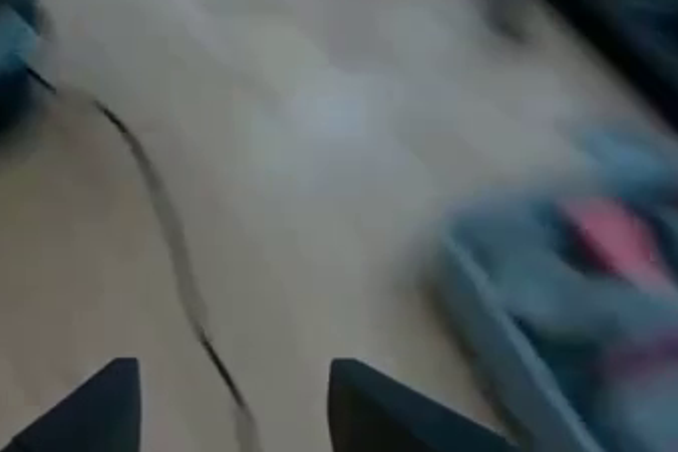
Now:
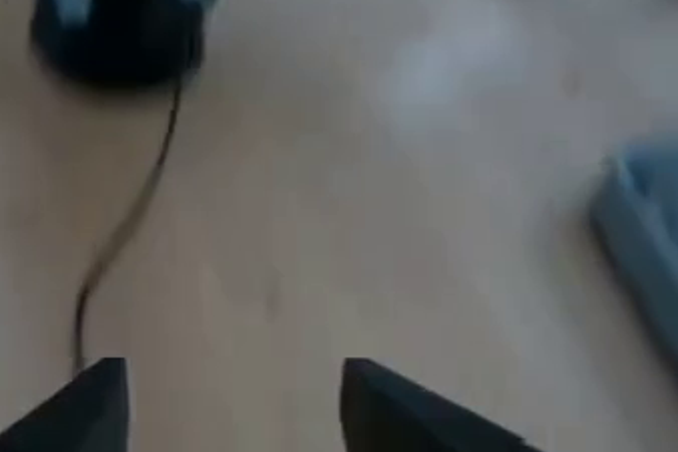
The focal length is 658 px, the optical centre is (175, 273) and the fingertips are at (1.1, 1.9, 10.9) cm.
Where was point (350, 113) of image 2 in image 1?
[189, 178]
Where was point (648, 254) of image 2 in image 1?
[480, 312]
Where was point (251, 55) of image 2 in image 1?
[89, 118]
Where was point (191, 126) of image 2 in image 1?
[22, 192]
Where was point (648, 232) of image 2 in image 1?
[479, 290]
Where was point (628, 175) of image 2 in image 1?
[458, 235]
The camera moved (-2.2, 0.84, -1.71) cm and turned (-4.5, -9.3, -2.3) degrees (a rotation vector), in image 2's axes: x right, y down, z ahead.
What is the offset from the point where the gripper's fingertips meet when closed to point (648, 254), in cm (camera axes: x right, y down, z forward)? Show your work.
Same point in image 1: (480, 312)
Lens distortion: small, but there's too little parallax to triangulate reliably
Depth by eye ≈ 21.5 cm
Right of the camera ≈ 15.7 cm
Down from the camera ≈ -0.6 cm
From the fingertips = (right, down, depth) - fingertips = (15.7, -0.6, 21.5) - (1.1, 1.9, 10.9) = (14.6, -2.5, 10.6) cm
Between the fingers? no
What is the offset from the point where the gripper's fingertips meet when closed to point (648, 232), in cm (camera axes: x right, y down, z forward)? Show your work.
Same point in image 1: (479, 290)
Lens distortion: small, but there's too little parallax to triangulate reliably
Depth by eye ≈ 21.3 cm
Right of the camera ≈ 15.5 cm
Down from the camera ≈ -1.3 cm
From the fingertips = (right, down, depth) - fingertips = (15.5, -1.3, 21.3) - (1.1, 1.9, 10.9) = (14.4, -3.2, 10.4) cm
Between the fingers? no
